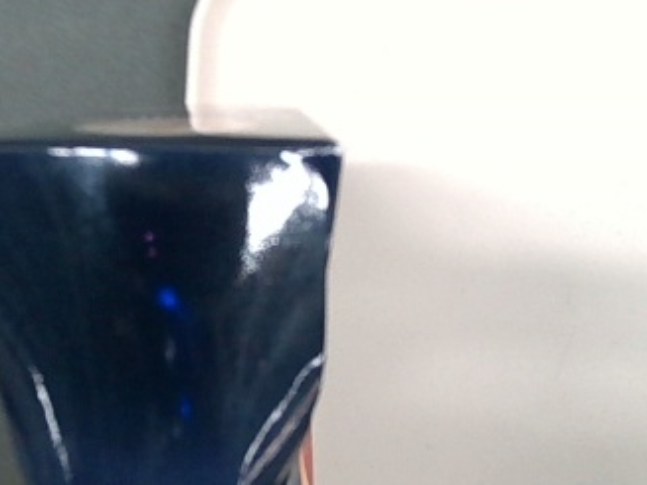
(1) How much farther than the point at 183,286 is the point at 497,444 from the camera in millimetres?
Solution: 179
(2) Quick check: how far is the point at 291,151 from the box located at 149,418 in millimetres?
Solution: 34
(3) Need the closer of the point at 291,151 and the point at 396,305 to the camera.
Solution: point at 291,151
